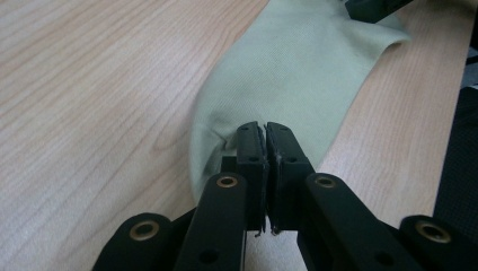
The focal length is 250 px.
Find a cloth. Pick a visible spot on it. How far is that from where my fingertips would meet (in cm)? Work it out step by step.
Where the fingertips would meet: at (259, 152), depth ≈ 11.4 cm
Cloth: at (285, 78), depth ≈ 12.1 cm
Forward = object depth - fingertip depth = 12.1 - 11.4 = 0.7 cm
Right of the fingertips ≈ 1.3 cm
Down from the fingertips ≈ -3.6 cm
Total distance = √(forward² + right² + down²) = √(0.7² + 1.3² + (-3.6)²) = 3.9 cm
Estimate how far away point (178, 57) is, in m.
0.13
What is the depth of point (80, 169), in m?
0.10
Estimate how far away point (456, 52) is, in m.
0.17
